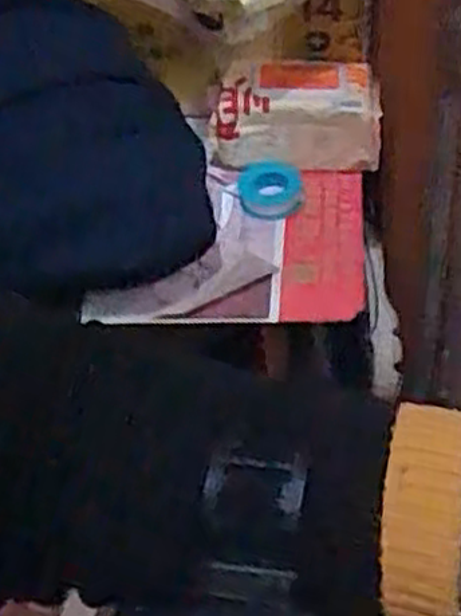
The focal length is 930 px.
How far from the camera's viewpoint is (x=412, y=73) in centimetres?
98.4

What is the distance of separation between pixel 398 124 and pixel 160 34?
0.294 metres

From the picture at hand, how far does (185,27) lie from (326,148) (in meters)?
0.185

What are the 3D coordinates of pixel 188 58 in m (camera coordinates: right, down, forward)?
(-0.043, -0.249, 0.914)

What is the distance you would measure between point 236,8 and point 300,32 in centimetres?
17.4

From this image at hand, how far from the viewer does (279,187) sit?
0.919 m

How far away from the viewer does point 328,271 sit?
0.870 metres

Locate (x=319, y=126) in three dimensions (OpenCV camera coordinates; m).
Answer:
(0.086, -0.176, 0.890)

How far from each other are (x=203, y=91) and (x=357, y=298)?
0.260 metres

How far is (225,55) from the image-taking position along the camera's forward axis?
90.7 centimetres

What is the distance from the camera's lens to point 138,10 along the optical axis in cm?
90.9

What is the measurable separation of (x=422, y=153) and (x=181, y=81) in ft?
0.982

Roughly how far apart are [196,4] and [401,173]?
0.361 m

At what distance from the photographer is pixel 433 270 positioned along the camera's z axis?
1104 mm

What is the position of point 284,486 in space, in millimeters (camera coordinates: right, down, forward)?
(19, 60, 323)

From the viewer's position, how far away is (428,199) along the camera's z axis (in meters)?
1.062

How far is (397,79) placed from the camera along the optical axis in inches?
39.39

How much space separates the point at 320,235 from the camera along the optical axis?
90.2cm
